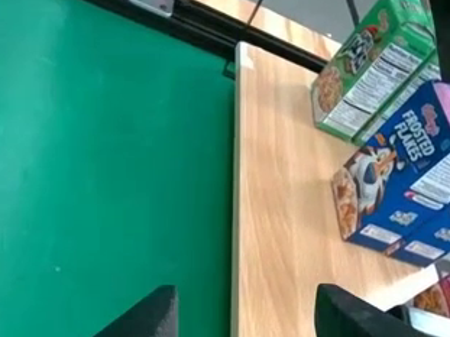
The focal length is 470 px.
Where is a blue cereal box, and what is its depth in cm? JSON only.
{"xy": [426, 158], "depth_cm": 31.8}
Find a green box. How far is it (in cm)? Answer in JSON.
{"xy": [387, 47], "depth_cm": 39.1}
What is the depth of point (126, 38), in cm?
50.2
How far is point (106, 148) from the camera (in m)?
0.399
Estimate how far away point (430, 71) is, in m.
0.406
